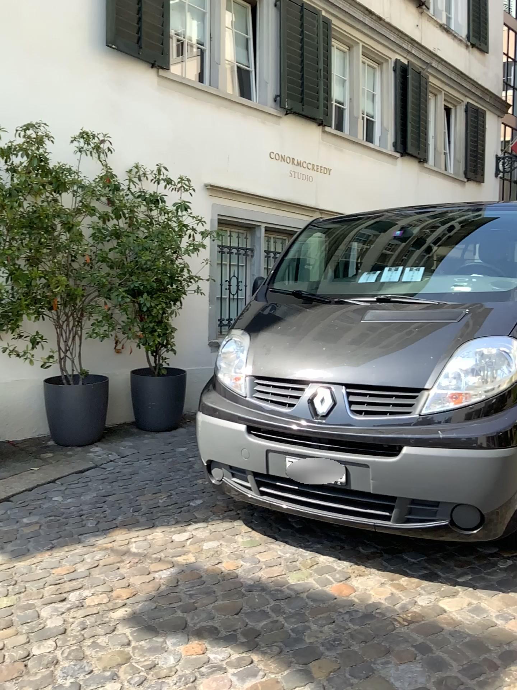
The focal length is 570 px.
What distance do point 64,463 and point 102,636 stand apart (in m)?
2.31

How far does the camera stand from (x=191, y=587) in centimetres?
256

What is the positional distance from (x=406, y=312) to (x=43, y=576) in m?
2.19

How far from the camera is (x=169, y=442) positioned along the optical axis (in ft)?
16.2

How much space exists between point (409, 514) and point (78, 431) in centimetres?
294

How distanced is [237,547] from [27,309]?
2525mm

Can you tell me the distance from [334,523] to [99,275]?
9.01 feet

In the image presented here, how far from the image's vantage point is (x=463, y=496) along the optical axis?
8.20ft

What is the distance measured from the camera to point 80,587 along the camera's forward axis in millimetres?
2582

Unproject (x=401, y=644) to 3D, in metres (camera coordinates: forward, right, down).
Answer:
(2.17, 0.54, 1.14)

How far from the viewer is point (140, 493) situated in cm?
376

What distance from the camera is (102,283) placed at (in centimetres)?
478

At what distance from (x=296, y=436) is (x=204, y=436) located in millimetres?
758

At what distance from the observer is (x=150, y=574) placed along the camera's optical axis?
270 centimetres

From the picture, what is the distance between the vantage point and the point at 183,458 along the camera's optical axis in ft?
14.7

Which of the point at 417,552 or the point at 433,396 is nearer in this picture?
the point at 433,396

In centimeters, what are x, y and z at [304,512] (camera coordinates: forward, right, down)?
(322, 25, 95)

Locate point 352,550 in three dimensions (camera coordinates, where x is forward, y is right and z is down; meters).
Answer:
(2.99, 0.49, 1.08)

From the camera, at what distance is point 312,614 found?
7.75 feet

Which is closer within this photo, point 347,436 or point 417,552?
point 347,436
